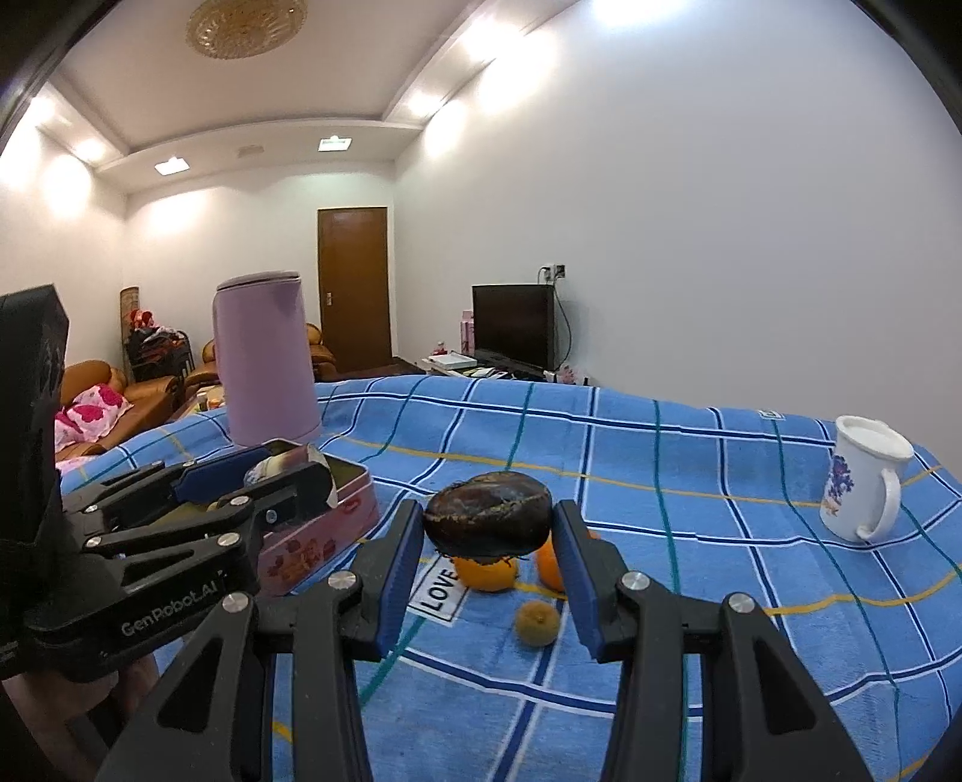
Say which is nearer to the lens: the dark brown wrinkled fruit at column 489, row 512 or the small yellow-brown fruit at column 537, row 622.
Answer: dark brown wrinkled fruit
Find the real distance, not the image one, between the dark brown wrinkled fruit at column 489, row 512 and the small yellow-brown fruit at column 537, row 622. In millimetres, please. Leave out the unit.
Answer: 109
